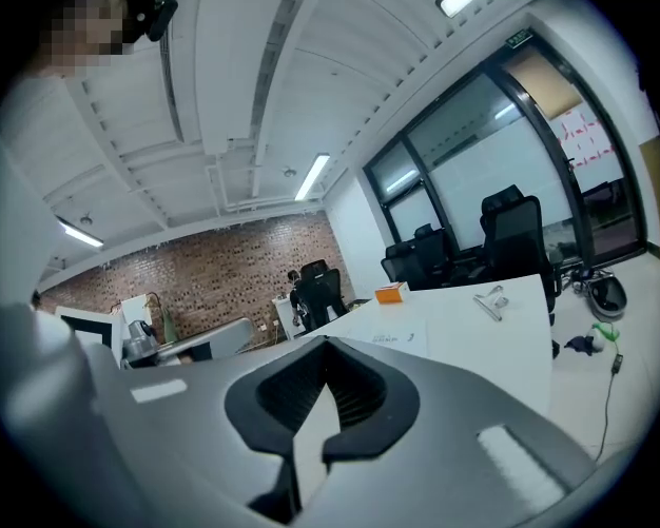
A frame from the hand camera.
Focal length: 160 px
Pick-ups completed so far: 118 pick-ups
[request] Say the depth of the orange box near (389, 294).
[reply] 0.75 m
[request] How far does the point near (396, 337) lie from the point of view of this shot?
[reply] 0.43 m
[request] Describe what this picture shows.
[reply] A wide-angle view past a gripper shows a white table with a few small items on it, black office chairs, a brick-patterned wall and large dark-framed glass panels.
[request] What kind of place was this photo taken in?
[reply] It was taken in an indoor office or workroom.
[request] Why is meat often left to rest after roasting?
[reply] Resting lets the juices settle back through the meat so that it stays moist when cut.
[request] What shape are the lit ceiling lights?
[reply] They are long, thin rectangles.
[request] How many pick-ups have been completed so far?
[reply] 118 pick-ups have been completed so far.
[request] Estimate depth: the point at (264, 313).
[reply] 2.75 m
